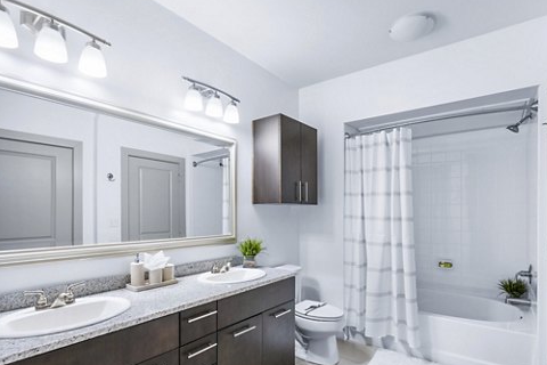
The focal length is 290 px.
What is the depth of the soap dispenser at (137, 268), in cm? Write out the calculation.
Opposite edges: (137, 253), (137, 286)
Actual size ≈ 19.2 cm
Size in pixels = 286 - 253 = 33 px
Depth = focal length × actual size / size in pixels = 290 × 19.2 / 33 = 168.7 cm
